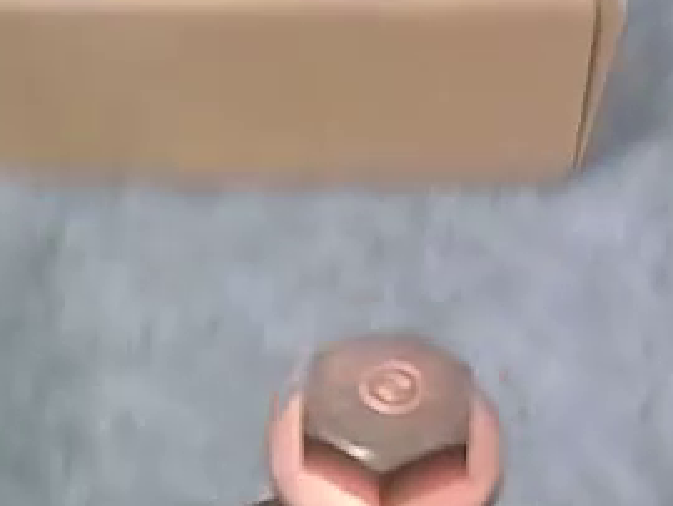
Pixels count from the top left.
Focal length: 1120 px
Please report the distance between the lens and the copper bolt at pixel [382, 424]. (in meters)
0.094 m
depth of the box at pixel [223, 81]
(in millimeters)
295 mm
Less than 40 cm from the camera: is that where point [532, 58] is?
Yes
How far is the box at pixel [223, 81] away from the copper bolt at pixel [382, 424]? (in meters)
0.212 m
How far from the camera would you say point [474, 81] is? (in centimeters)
28.2 cm
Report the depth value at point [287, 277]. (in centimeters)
30.2 cm
